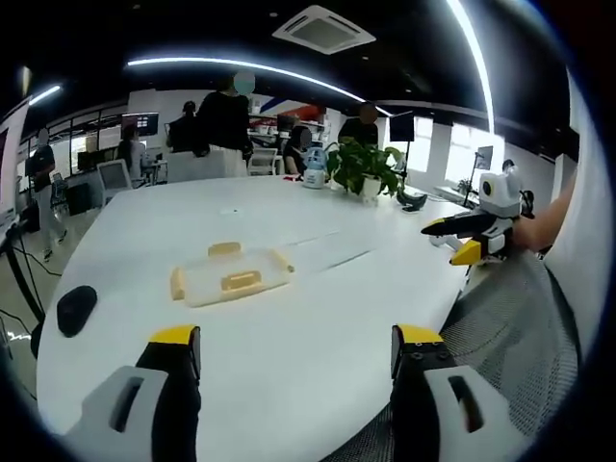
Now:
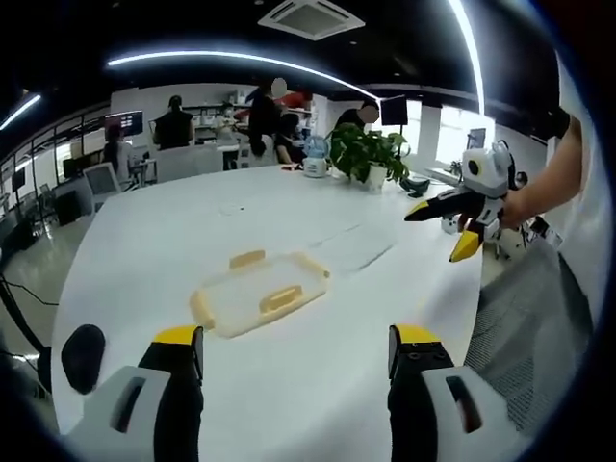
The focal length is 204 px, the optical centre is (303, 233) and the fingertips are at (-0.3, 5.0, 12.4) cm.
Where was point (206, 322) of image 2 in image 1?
[177, 292]
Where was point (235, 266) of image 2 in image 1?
[212, 254]
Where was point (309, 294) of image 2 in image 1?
[271, 282]
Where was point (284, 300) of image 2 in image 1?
[244, 282]
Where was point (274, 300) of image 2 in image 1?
[234, 281]
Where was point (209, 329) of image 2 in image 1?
[179, 300]
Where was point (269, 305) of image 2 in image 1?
[229, 284]
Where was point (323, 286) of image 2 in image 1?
[286, 278]
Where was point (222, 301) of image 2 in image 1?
[196, 279]
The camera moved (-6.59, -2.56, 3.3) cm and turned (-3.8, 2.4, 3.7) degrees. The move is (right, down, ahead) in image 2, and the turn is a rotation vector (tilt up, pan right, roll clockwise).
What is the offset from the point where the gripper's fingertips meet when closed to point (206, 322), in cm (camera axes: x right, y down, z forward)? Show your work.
Match in image 1: (177, 292)
Lens distortion: too large to triangulate
Depth by eye ~ 20.5 cm
Right of the camera ~ -11.5 cm
Down from the camera ~ 10.7 cm
Offset = (right, down, depth) - fingertips = (-11.5, 10.7, 20.5) - (-0.3, 5.0, 12.4) = (-11.2, 5.7, 8.1) cm
Would the fingertips close on that exact spot? no
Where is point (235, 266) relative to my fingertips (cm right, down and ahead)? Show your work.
Match in image 1: (212, 254)
Lens distortion: too large to triangulate
Depth by eye ~ 29.2 cm
Right of the camera ~ -10.2 cm
Down from the camera ~ 5.0 cm
Offset = (right, down, depth) - fingertips = (-10.2, 5.0, 29.2) - (-0.3, 5.0, 12.4) = (-9.9, 0.0, 16.8) cm
Would the fingertips close on that exact spot? no
